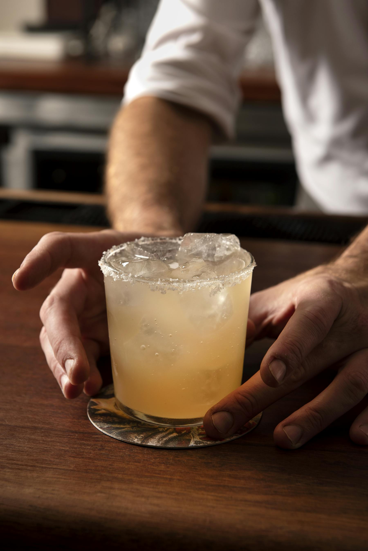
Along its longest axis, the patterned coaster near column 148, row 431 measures 9 cm.
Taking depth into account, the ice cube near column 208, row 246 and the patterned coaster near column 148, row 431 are 12 cm apart.
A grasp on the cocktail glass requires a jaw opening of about 7 cm.
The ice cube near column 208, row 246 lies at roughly 49 cm from the camera.
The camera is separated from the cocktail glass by 44 cm.
